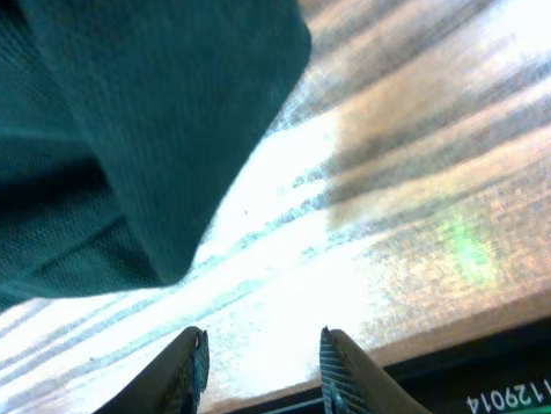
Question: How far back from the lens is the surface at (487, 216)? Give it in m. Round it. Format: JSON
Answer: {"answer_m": 0.10}

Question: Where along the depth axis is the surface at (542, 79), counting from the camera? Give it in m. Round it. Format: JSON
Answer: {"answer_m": 0.07}

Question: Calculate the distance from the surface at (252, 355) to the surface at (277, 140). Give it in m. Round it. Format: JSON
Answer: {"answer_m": 0.11}

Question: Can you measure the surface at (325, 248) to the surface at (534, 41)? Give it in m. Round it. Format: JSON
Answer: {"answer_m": 0.07}

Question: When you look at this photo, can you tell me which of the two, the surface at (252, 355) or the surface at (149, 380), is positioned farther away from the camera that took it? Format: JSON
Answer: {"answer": "surface at (252, 355)"}

